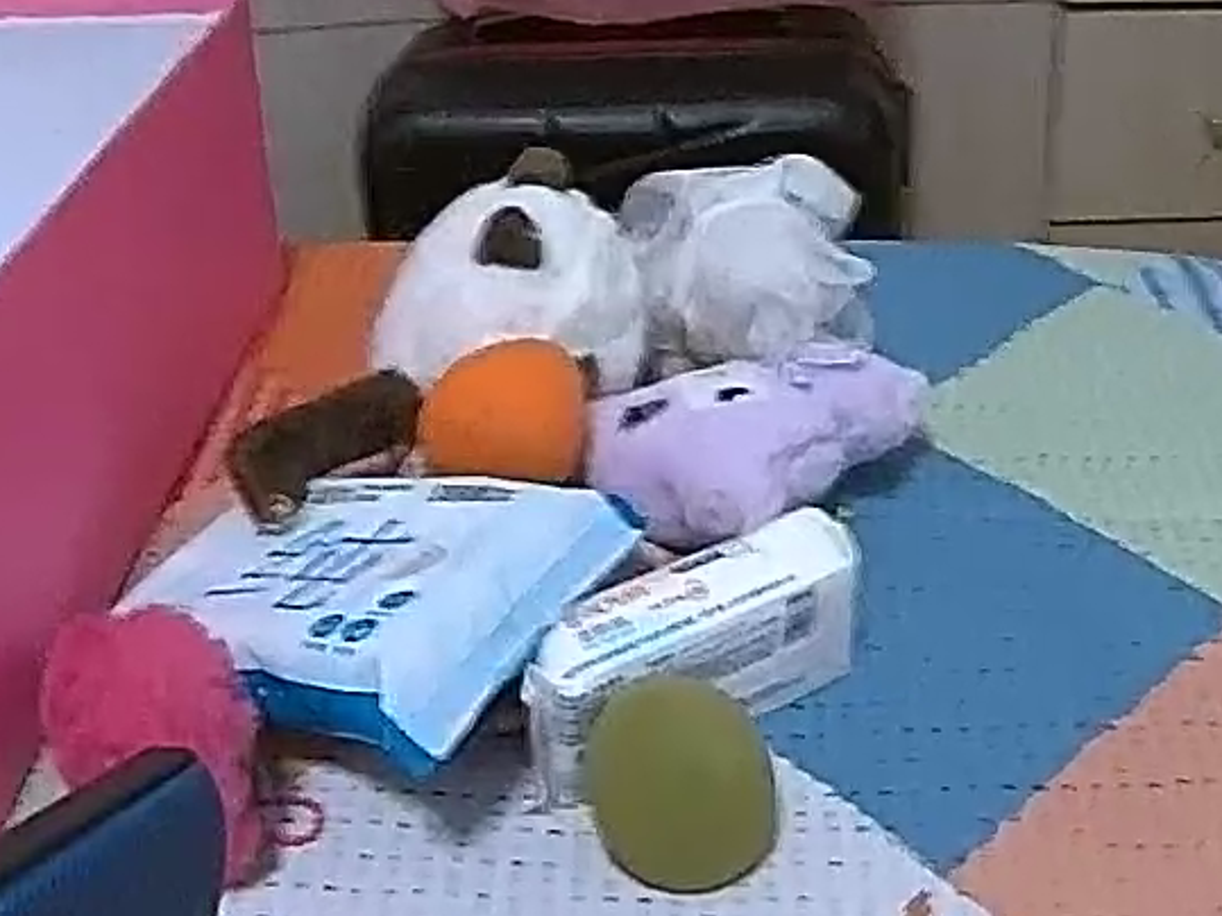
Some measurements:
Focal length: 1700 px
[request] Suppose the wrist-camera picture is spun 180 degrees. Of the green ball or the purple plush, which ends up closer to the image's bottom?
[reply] The purple plush
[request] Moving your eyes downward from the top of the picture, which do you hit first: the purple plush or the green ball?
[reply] The purple plush
